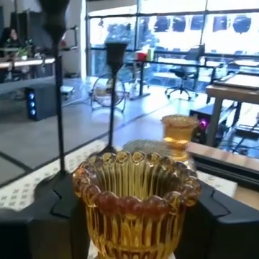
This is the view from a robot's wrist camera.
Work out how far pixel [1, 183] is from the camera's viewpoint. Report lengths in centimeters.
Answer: 195.9
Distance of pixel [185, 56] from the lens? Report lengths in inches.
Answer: 180.1
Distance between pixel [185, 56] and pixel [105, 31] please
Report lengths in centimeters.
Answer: 196.2
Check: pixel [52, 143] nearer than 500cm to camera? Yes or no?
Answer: yes
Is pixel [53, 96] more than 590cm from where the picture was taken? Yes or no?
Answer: no
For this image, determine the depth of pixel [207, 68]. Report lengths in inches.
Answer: 167.1
